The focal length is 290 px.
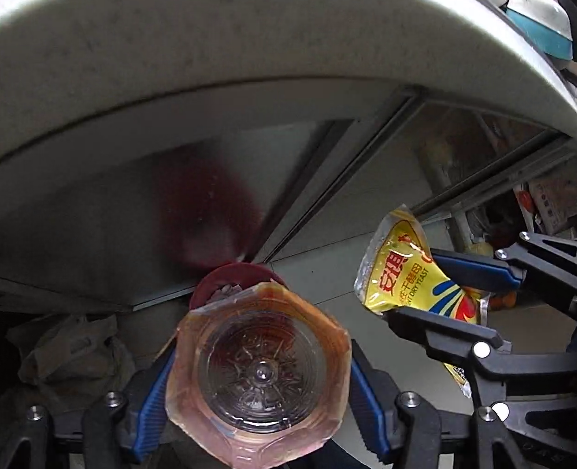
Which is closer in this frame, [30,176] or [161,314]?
[30,176]

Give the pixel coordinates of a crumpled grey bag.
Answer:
(71,351)

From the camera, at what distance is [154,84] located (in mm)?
71

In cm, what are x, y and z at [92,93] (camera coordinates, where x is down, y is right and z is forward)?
(-4.4, -5.4, 6.0)

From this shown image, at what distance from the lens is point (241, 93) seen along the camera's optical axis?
9.7 cm

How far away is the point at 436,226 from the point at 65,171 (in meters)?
1.14

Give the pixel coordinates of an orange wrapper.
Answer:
(258,375)

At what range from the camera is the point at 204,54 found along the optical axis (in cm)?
6.8

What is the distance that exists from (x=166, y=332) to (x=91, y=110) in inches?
26.83

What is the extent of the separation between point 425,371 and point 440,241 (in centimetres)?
49.0

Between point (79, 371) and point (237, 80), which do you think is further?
point (79, 371)

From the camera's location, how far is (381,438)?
0.06 metres

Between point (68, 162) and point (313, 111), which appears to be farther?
point (313, 111)

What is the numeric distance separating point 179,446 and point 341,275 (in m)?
0.68

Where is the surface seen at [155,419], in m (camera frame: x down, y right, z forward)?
(0.056, -0.040, 0.066)

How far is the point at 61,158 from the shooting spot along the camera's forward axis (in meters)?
0.08

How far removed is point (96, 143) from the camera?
0.09m

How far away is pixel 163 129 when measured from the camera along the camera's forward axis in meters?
0.10

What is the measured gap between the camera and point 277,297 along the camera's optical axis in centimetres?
10.9
